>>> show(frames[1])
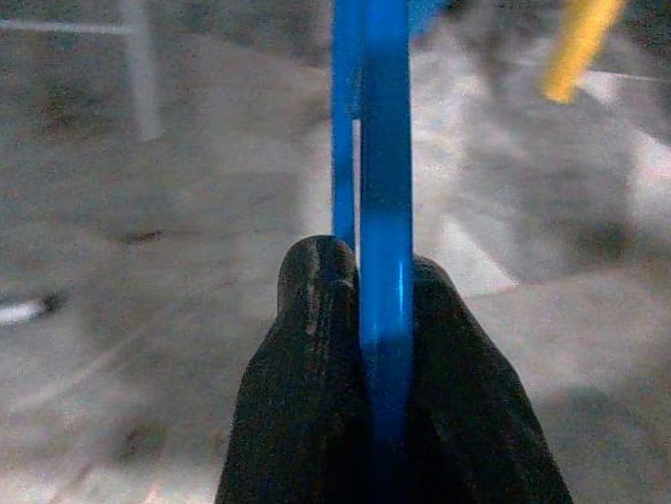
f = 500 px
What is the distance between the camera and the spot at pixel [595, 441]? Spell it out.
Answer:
Sixty-eight centimetres
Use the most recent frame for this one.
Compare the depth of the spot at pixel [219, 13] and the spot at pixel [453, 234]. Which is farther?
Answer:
The spot at pixel [219, 13]
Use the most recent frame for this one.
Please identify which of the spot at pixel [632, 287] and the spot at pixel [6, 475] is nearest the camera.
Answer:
The spot at pixel [6, 475]
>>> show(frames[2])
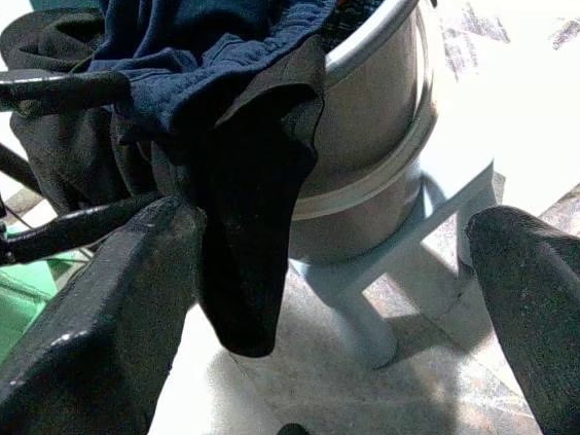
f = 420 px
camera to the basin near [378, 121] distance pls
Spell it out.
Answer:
Thirty-two centimetres
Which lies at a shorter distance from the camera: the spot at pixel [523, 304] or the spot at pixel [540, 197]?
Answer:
The spot at pixel [523, 304]
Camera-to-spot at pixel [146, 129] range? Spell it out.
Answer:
Twenty-one centimetres
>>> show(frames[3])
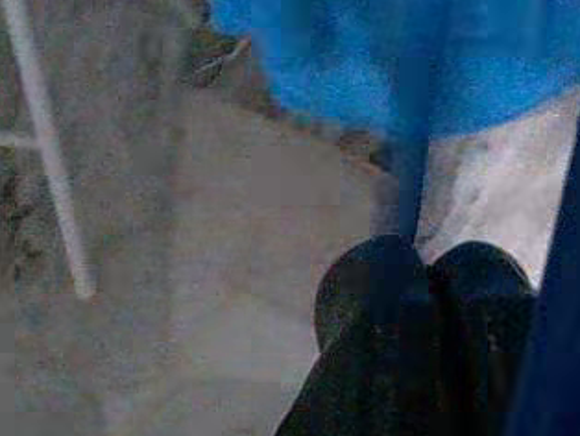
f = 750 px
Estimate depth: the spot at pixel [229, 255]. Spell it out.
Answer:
Eighty-four centimetres
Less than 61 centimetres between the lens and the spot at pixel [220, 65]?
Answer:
No
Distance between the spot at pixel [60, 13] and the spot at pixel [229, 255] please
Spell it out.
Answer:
Forty-seven centimetres
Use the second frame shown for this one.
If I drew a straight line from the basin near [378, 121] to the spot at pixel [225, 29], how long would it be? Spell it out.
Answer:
Thirteen centimetres
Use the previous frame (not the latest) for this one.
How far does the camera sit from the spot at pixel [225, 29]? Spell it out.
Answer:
Twenty-six centimetres
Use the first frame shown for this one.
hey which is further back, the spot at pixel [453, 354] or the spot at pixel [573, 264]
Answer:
The spot at pixel [573, 264]
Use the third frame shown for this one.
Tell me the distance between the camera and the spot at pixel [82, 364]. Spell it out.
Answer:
Eighty-two centimetres
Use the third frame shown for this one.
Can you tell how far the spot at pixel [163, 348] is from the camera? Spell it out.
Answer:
Eighty-one centimetres
